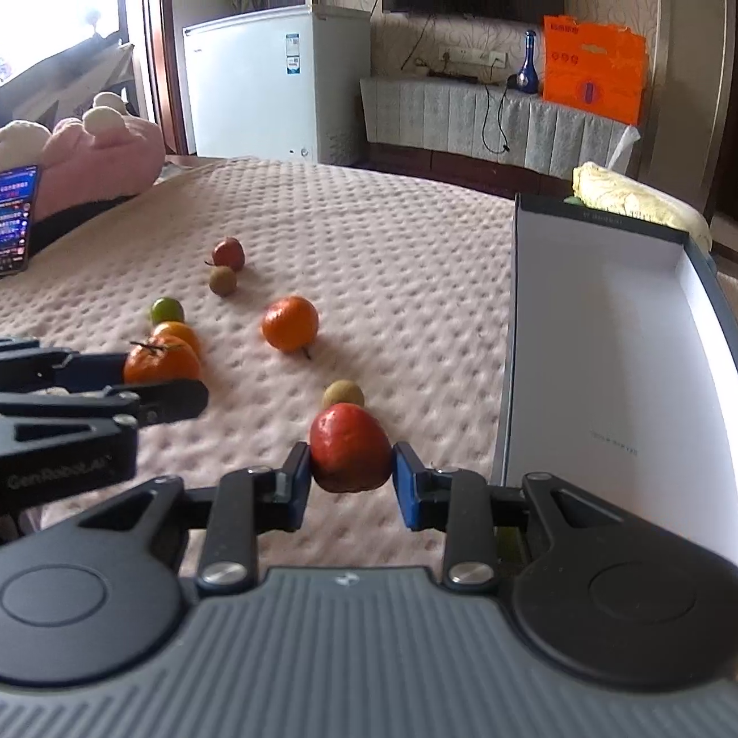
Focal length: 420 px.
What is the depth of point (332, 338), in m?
0.300
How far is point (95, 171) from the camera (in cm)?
46.7
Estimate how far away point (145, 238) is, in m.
0.443
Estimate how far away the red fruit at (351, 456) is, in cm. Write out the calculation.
Actual span: about 3.0 cm
Opposite edges: (348, 403), (354, 491)
Span in pixels = sqrt((354 - 348)^2 + (491 - 403)^2) = 88 px
Distance from the camera = focal length * actual span / span in pixels = 420 * 3.0 / 88 = 14.3 cm
